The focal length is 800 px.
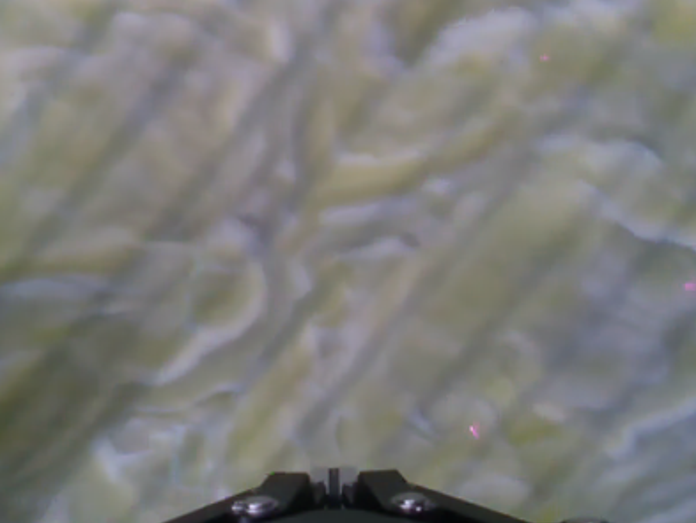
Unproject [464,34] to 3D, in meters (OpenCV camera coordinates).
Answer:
(0.057, -0.111, 0.391)

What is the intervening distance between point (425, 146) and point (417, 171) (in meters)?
0.013

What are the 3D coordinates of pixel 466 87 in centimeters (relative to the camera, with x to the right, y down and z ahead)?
(5.9, -8.6, 39.4)

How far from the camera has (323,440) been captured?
413mm

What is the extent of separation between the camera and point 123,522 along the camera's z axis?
409 millimetres

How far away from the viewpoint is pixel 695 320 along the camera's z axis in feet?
1.386

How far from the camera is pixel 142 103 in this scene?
0.381 meters

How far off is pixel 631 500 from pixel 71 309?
12.18 inches

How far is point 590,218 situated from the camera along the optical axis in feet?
1.344

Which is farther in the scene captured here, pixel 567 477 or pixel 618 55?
pixel 567 477

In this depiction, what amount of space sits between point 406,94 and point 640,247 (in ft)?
0.475

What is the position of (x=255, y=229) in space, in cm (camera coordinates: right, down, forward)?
(-4.5, -1.6, 39.4)

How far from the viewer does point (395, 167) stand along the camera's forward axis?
0.397m

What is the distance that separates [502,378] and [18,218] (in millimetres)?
253

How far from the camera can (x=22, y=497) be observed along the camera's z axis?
0.403m

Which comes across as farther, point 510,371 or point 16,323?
point 510,371

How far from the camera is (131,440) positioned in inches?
15.90

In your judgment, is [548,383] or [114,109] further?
[548,383]

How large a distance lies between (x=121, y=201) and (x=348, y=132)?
0.115m

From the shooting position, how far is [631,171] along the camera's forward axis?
40.8 centimetres

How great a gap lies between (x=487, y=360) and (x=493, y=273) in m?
0.046
